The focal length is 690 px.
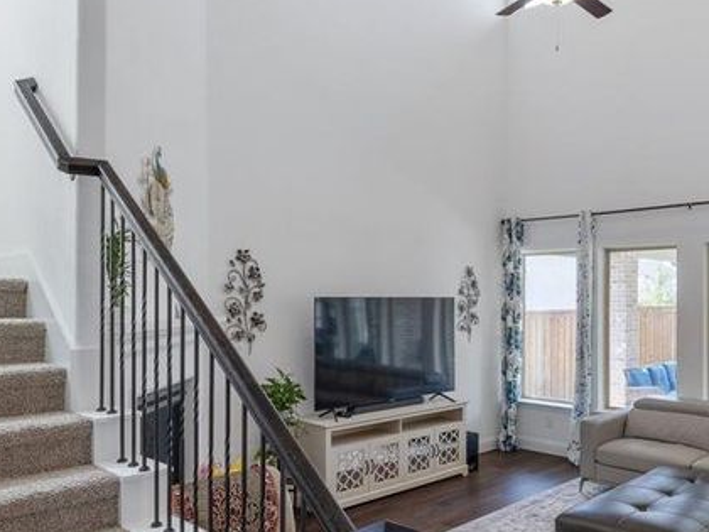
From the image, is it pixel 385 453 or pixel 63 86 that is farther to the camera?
pixel 385 453

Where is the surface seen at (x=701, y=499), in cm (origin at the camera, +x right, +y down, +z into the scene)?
(202, 136, 366)

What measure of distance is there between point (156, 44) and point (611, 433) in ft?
14.0

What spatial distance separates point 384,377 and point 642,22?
4.07 meters

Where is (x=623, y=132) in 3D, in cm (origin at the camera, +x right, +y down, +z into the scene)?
(259, -127, 639)

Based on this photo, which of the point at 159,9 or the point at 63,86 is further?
the point at 159,9

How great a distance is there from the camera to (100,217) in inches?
122

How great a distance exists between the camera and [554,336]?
7035mm

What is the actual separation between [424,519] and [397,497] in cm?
60

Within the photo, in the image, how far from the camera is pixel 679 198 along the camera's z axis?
5.92m

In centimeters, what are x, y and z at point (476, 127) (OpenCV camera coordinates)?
(130, -141, 716)

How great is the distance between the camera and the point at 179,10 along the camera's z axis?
4.46m

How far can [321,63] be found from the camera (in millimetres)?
5886

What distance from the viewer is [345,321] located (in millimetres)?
5584

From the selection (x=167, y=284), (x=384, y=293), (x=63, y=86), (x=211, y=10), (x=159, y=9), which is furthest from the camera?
(x=384, y=293)

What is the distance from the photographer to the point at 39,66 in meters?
3.57

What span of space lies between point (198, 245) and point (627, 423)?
3632 mm

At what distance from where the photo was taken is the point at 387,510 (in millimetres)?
5202

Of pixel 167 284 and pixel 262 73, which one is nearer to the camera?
pixel 167 284

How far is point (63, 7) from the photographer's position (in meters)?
3.35

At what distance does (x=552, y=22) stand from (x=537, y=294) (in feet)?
9.16

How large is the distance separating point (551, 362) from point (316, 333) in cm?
287

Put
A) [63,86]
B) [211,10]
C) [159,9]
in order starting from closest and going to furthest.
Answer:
[63,86]
[159,9]
[211,10]
